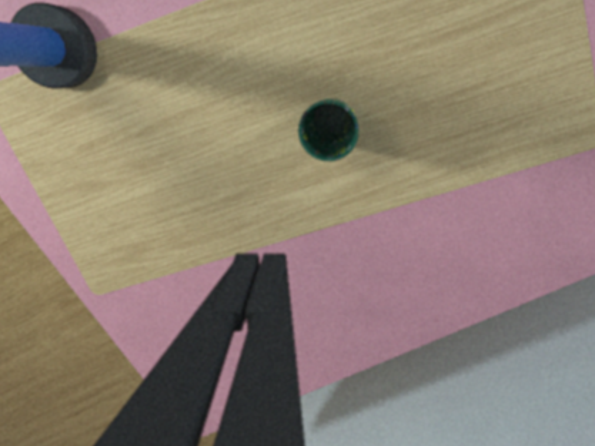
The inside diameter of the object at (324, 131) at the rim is 2 inches.
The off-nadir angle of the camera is 22°.
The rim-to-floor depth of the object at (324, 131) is 3 inches.
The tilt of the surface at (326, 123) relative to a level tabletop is 0°.
